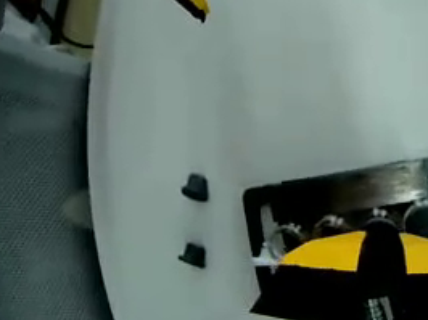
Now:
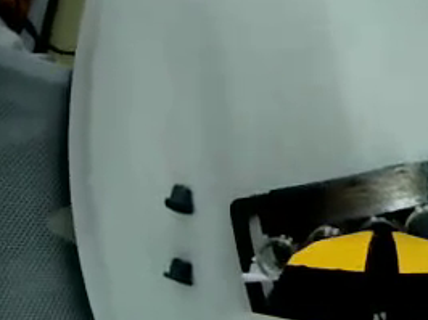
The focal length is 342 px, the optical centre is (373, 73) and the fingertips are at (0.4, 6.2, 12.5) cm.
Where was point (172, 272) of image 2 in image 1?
[186, 256]
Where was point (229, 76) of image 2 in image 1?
[243, 72]
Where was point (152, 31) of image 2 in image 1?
[169, 28]
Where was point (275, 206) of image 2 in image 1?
[286, 196]
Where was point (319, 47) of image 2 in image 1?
[330, 44]
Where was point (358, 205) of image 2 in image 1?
[362, 197]
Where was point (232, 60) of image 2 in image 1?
[247, 57]
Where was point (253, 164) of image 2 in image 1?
[265, 156]
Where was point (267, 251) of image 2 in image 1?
[277, 238]
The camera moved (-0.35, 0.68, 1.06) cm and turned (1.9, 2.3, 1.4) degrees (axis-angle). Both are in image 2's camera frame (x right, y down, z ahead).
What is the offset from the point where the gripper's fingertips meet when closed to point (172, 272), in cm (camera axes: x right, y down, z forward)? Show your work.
In image 1: (186, 256)
Lens distortion: too large to triangulate
Estimated depth ≈ 15.4 cm
Right of the camera ≈ -12.1 cm
Down from the camera ≈ 12.0 cm
Offset = (right, down, depth) - fingertips = (-12.1, 12.0, 15.4) - (0.4, 6.2, 12.5) = (-12.5, 5.8, 2.9) cm
Between the fingers? no
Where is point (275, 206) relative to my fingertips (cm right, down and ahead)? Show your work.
In image 1: (286, 196)
Lens distortion: too large to triangulate
Estimated depth ≈ 14.6 cm
Right of the camera ≈ -4.5 cm
Down from the camera ≈ 6.2 cm
Offset = (right, down, depth) - fingertips = (-4.5, 6.2, 14.6) - (0.4, 6.2, 12.5) = (-4.9, 0.0, 2.1) cm
Between the fingers? no
